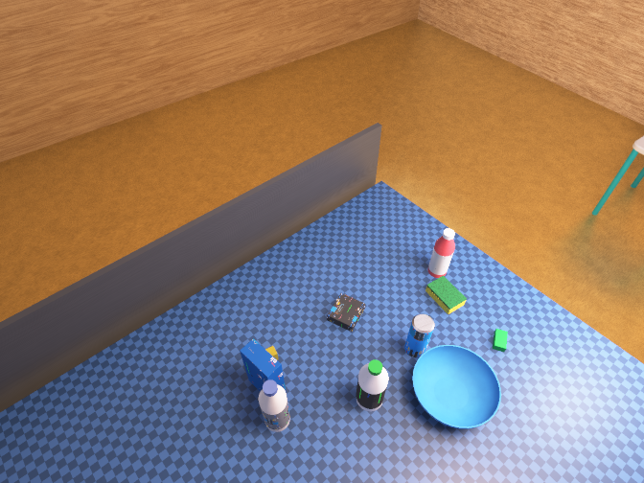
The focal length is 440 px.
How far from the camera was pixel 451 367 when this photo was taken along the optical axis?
1094mm

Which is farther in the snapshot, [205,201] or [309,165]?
[205,201]

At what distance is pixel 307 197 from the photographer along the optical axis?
1.41 meters

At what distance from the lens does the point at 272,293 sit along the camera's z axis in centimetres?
125.4

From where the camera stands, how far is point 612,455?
0.97 metres

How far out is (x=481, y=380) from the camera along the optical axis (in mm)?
1061

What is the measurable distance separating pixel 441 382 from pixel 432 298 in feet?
0.81

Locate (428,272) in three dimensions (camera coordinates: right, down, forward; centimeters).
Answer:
(31.7, 9.2, 130.0)

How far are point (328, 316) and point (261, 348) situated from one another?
0.863 feet

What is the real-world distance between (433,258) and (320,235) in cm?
36.5

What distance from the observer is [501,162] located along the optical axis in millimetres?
2730

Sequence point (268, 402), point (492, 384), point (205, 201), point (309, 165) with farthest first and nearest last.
point (205, 201) > point (309, 165) > point (492, 384) > point (268, 402)

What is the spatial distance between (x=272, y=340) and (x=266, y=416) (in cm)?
24.8

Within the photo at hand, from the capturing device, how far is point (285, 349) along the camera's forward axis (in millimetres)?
1139

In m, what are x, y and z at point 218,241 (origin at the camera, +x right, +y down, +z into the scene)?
(-0.299, -0.001, 1.244)

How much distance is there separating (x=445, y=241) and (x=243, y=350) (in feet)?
1.99

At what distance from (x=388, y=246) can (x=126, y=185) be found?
6.238ft

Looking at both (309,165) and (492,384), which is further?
(309,165)

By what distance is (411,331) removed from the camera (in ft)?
3.45

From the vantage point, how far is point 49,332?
1036 millimetres

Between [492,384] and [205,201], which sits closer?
[492,384]

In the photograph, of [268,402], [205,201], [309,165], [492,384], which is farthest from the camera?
[205,201]

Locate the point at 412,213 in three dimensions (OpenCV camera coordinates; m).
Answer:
(0.303, -0.095, 1.466)
